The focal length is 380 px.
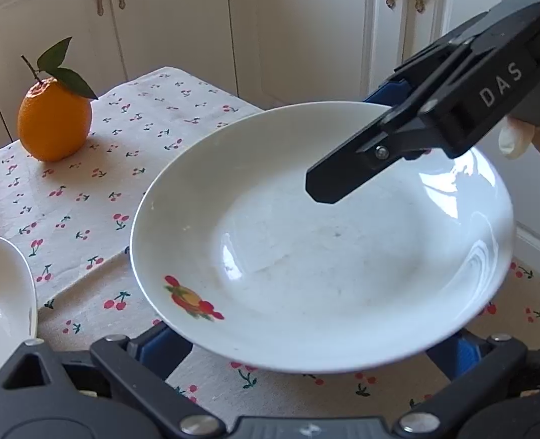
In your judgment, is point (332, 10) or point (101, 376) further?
point (332, 10)

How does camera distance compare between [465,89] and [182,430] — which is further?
[465,89]

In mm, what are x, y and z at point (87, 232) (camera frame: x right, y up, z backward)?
(-140, -9, -262)

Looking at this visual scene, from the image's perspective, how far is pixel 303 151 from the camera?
0.741ft

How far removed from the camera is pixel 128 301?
21.3 centimetres

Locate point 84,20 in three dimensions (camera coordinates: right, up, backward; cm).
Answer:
(-51.0, 52.6, -81.0)

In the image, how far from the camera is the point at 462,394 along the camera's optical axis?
0.064 m

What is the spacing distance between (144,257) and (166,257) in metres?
0.011

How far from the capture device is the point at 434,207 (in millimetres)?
171

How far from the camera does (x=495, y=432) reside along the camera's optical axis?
49mm

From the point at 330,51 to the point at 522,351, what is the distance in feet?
2.983

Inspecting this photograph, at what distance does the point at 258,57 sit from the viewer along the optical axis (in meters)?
1.105

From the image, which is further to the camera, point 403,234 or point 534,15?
point 403,234

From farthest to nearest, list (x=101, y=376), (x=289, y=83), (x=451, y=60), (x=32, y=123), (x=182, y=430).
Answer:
(x=289, y=83) > (x=32, y=123) > (x=451, y=60) > (x=101, y=376) > (x=182, y=430)

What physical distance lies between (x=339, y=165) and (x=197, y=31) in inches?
43.12

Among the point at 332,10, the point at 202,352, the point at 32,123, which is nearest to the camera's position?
the point at 202,352

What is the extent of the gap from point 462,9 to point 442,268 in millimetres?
635

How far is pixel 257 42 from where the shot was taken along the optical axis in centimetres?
106.8

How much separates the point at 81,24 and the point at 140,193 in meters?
0.830

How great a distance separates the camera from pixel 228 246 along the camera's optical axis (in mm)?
182

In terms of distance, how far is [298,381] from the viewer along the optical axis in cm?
17.1

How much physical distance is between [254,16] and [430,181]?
1.025m

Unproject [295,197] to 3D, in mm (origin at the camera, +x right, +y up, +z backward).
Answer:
(14, 12, -204)
